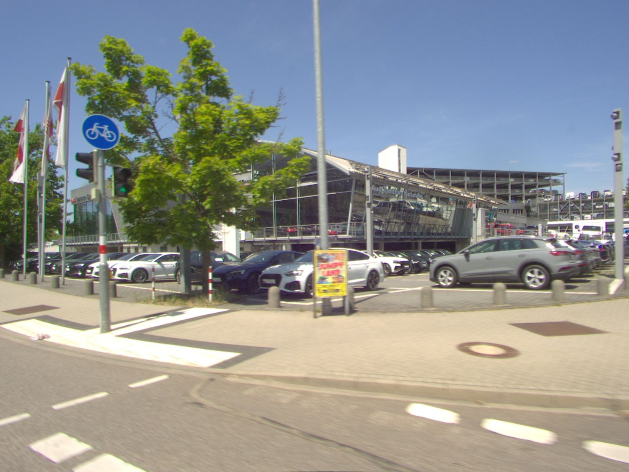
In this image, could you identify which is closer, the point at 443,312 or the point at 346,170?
the point at 443,312

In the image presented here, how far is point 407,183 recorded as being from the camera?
33634 millimetres

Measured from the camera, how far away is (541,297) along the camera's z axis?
9.59m

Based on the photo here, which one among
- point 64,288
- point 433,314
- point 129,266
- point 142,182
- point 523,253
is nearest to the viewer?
point 433,314

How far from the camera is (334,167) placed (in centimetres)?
3028

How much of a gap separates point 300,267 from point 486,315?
4.98 m

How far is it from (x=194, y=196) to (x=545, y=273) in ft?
33.4

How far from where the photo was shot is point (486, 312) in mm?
7705

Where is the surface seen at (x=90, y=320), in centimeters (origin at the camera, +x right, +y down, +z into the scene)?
(-457, 167, 799)

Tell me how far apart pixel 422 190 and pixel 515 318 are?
30.7 m

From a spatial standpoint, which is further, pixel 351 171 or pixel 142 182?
pixel 351 171

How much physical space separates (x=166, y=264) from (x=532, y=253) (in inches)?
603

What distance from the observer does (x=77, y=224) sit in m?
36.2

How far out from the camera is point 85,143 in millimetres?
6744

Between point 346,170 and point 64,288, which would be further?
point 346,170

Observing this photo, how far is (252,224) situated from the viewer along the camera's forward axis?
11518 mm

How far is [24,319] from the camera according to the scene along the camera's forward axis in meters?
8.43

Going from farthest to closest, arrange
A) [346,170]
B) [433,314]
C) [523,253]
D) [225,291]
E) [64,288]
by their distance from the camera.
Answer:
1. [346,170]
2. [64,288]
3. [523,253]
4. [225,291]
5. [433,314]

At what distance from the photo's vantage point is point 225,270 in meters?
12.3

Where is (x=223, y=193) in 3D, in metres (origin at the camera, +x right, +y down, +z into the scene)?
(-1.96, -0.89, 8.45)

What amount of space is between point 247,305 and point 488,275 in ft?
25.2

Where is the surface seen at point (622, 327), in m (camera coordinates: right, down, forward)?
(5.20, 1.49, 6.35)

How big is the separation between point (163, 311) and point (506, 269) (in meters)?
9.78
